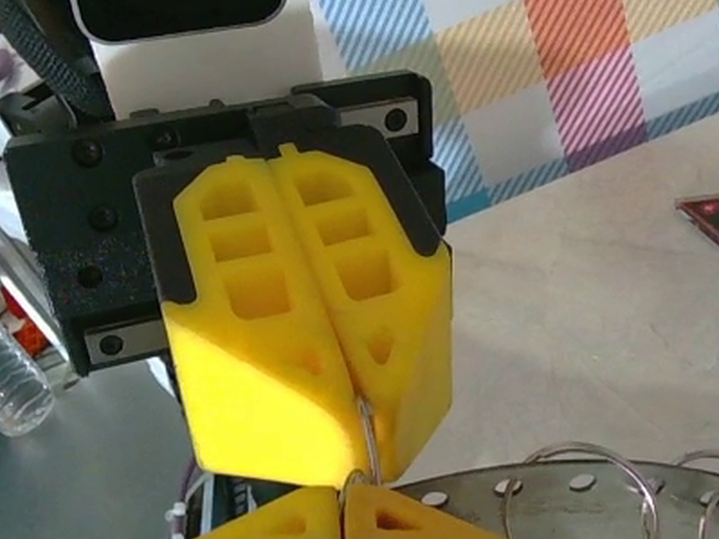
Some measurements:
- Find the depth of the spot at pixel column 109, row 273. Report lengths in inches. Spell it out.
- Six inches.
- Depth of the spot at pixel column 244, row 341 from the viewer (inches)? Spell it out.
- Four inches.
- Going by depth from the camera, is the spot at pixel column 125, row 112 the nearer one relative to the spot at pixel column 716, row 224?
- Yep.
